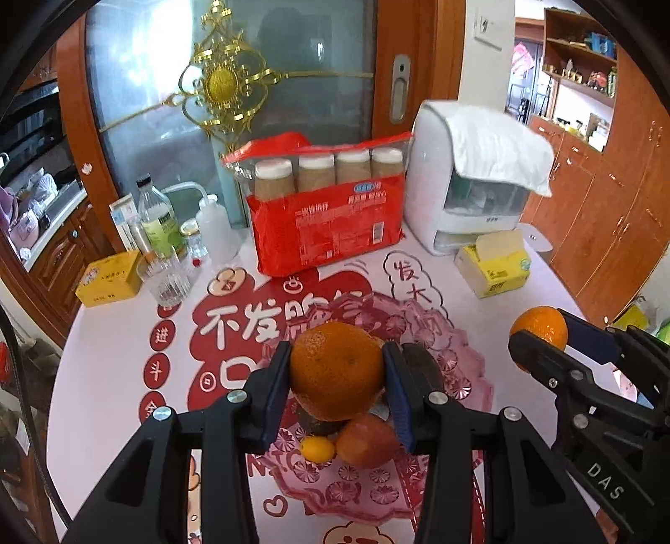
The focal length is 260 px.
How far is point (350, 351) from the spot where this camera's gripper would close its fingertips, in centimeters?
3.1

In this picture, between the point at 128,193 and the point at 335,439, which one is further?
the point at 128,193

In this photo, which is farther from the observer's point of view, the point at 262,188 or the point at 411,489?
the point at 262,188

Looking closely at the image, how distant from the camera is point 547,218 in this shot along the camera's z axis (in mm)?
1410

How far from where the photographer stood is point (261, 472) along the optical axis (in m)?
0.239

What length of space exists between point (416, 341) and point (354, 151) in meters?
0.304

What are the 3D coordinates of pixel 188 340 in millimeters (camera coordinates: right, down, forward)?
(-233, 90, 362)

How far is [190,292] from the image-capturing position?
42.8 cm

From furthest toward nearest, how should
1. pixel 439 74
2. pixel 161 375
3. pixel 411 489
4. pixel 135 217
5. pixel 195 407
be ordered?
pixel 135 217 → pixel 439 74 → pixel 161 375 → pixel 195 407 → pixel 411 489

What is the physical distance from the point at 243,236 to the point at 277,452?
1.471ft

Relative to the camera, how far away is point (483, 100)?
0.409 m

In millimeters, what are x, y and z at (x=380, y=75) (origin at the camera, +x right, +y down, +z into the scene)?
(94, -413, 381)

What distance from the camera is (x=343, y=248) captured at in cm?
45.8

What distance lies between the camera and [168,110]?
13.83 inches

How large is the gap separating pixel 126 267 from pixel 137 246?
0.064m

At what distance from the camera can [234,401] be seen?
0.073 meters

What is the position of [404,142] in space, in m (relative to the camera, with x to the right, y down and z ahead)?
(0.127, -0.255, 0.400)

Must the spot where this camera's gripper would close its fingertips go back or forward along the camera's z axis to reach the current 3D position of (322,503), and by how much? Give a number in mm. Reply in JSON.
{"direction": "forward", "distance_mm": 41}

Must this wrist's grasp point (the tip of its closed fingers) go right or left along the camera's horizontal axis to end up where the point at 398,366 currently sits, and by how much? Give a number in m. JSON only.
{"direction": "right", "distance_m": 0.026}

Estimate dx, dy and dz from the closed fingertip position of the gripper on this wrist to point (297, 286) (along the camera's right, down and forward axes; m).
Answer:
(-0.062, -0.030, 0.312)

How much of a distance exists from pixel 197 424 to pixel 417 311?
0.303 meters

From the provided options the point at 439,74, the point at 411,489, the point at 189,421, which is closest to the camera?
the point at 189,421

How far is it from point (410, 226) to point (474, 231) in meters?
0.149

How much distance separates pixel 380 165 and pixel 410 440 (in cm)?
41.9

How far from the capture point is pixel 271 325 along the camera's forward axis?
388 millimetres

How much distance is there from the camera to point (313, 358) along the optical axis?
99 millimetres

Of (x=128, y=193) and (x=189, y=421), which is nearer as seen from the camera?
(x=189, y=421)
